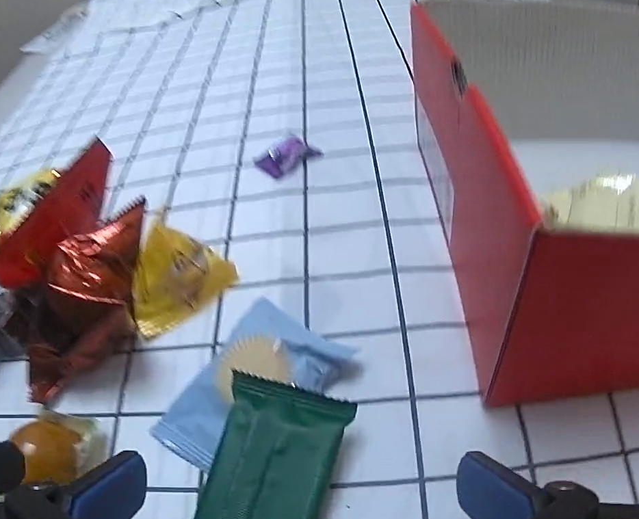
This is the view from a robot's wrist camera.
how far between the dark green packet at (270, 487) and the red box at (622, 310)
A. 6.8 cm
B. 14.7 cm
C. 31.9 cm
B
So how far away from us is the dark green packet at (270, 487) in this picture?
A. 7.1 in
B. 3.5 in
A
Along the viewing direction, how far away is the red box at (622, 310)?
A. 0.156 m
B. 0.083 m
A
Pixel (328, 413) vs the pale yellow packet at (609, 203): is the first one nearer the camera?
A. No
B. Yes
B
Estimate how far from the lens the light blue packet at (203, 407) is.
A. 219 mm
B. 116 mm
A
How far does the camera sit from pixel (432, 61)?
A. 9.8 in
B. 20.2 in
A
